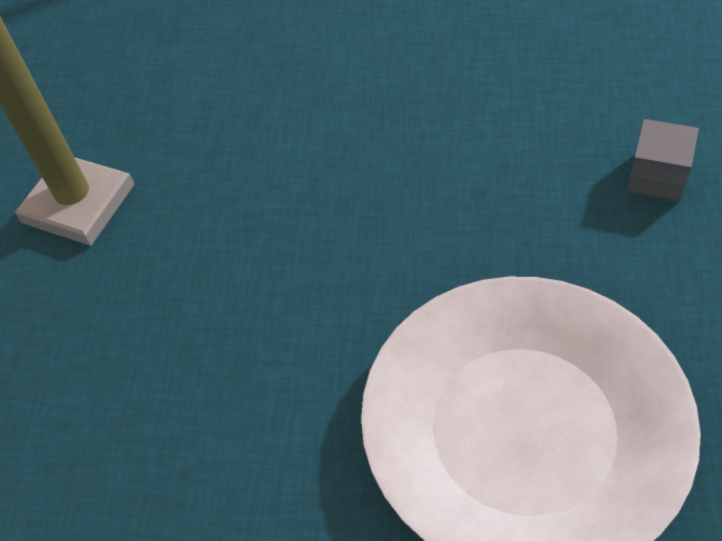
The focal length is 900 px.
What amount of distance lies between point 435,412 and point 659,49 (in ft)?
1.060

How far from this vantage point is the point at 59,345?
0.542 metres

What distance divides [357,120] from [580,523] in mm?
312

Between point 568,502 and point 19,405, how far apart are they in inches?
12.40

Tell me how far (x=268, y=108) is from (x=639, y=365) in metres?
0.315

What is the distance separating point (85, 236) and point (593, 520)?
13.82 inches

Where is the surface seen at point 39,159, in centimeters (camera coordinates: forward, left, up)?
(54.9, 20.0, 6.9)

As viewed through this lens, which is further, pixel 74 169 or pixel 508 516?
pixel 74 169

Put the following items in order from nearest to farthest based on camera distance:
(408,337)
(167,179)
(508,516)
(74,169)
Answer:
(508,516) < (408,337) < (74,169) < (167,179)

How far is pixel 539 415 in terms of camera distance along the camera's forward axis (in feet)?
1.590

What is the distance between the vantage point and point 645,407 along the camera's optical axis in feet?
1.556

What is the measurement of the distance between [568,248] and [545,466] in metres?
0.144

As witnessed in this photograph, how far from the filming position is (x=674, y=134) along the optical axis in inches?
21.67

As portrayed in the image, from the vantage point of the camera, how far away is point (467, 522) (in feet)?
1.470

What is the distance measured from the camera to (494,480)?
0.466m

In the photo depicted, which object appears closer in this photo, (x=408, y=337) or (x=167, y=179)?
(x=408, y=337)

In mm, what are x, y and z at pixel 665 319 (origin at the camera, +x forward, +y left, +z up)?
(516, -173, -28)

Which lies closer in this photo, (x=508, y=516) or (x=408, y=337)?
(x=508, y=516)

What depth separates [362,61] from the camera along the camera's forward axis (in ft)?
2.164

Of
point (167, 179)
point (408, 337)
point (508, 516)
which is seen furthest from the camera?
point (167, 179)

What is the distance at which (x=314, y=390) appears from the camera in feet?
1.672

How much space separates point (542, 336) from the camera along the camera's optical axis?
0.508 m

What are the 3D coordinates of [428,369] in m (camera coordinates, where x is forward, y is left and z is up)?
(0.500, -0.037, -0.055)
